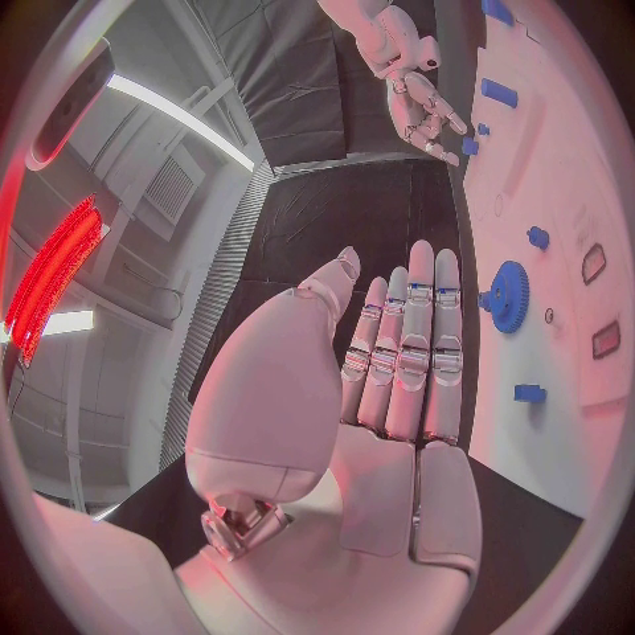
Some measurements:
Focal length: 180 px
the surface at x=450, y=238 depth from viewpoint:
634 mm
the surface at x=232, y=238 observed depth:
1339 mm
depth diff the surface at x=207, y=175 - the surface at x=466, y=217:
1458 mm
the surface at x=185, y=290 z distance from camera:
1372 mm
the surface at x=176, y=404 camera depth:
1026 mm
spatial distance the surface at x=207, y=175 to the surface at x=450, y=238:
2562 mm
depth reading for the surface at x=286, y=224:
1061 mm
